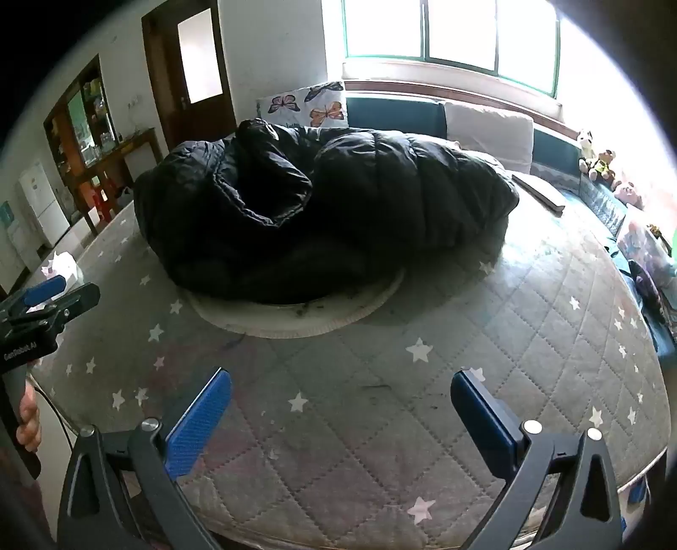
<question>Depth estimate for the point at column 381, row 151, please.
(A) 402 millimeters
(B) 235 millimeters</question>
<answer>(B) 235 millimeters</answer>
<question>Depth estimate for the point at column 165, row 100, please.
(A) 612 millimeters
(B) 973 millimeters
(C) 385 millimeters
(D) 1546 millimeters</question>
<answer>(D) 1546 millimeters</answer>
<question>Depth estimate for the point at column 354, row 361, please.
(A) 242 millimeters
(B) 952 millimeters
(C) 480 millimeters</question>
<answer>(A) 242 millimeters</answer>
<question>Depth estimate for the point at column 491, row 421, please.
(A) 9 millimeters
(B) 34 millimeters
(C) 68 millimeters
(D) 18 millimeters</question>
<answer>(C) 68 millimeters</answer>
